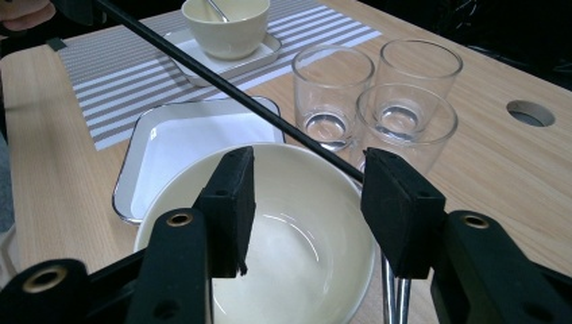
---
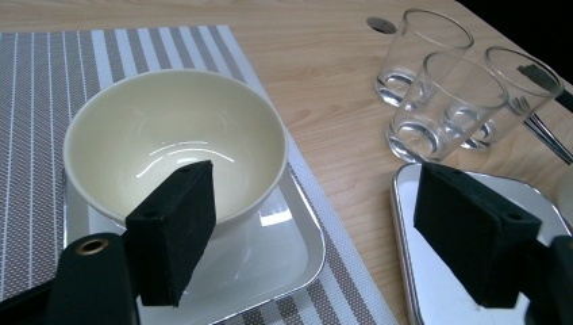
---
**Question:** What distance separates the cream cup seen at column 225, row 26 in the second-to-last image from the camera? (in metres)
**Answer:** Roughly 0.362 m

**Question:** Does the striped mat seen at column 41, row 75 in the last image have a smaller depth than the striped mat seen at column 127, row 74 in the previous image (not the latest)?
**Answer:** Yes

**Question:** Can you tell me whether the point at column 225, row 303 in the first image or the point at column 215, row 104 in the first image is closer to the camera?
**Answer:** The point at column 225, row 303 in the first image

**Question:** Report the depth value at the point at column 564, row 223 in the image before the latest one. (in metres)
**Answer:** Roughly 0.245 m

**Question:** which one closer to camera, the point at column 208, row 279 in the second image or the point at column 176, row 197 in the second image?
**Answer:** The point at column 176, row 197 in the second image

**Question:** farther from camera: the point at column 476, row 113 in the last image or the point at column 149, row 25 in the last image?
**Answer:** The point at column 149, row 25 in the last image

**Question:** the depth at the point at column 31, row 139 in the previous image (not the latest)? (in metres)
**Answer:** Roughly 0.323 m

